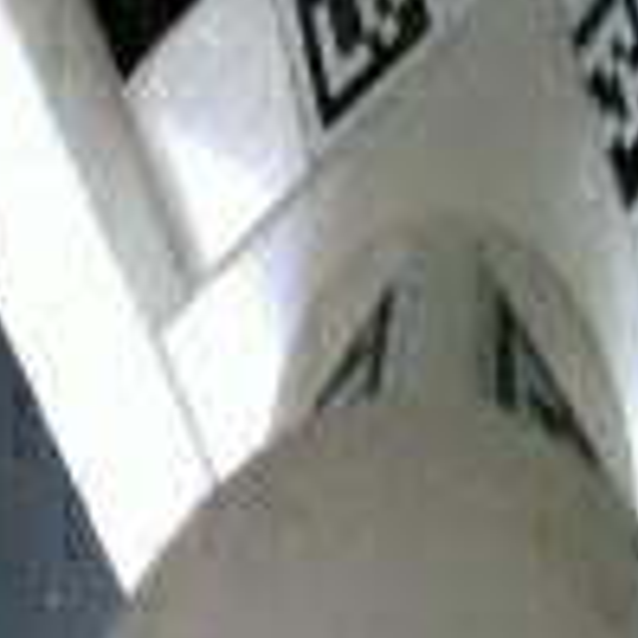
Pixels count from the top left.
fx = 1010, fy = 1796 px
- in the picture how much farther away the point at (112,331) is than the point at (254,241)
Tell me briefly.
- 4 cm farther.
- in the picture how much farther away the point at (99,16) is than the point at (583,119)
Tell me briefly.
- 7 cm farther.
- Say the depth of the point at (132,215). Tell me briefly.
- Depth: 18 cm.
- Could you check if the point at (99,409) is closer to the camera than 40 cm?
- yep
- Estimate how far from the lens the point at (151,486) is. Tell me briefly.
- I'd estimate 18 cm.
